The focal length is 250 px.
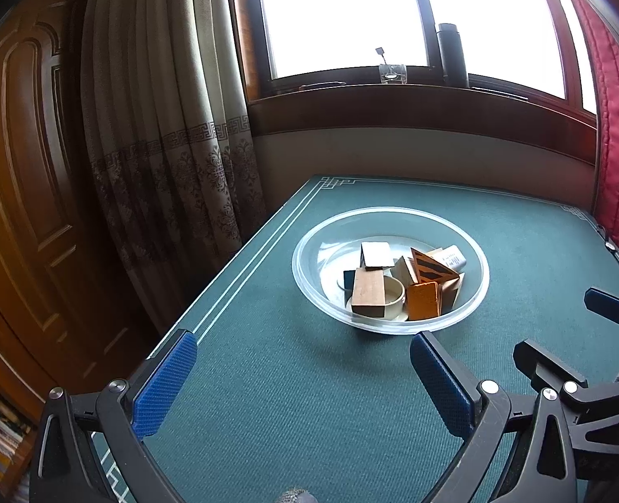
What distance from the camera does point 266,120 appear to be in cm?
64.9

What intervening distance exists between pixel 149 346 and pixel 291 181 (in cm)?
106.5

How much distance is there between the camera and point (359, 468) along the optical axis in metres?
0.122

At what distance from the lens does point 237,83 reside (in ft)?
1.894

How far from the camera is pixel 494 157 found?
18.48 inches

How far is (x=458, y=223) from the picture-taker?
0.363 metres

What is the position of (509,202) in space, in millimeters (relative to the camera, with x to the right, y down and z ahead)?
(424, -105, 406)

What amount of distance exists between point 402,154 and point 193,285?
89.4 cm

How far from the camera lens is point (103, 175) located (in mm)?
622

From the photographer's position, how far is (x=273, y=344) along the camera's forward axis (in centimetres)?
22.5

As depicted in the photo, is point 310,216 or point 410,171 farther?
point 410,171

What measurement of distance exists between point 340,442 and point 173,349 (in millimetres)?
135

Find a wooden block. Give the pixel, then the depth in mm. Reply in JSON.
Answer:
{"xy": [368, 293], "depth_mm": 207}

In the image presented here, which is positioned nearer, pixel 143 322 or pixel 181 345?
pixel 181 345

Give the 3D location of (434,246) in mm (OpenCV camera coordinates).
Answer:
(171, -8, 315)

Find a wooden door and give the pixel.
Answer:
(21,183)

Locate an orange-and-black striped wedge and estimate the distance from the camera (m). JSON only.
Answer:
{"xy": [432, 266], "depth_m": 0.225}

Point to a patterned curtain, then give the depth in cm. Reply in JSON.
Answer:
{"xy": [165, 142], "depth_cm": 63.4}

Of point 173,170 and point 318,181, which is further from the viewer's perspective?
point 173,170

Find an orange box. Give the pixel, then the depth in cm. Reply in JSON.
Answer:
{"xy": [423, 301], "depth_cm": 21.3}

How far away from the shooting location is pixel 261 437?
0.149 metres

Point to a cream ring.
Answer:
(394, 299)

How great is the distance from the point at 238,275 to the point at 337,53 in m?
0.675
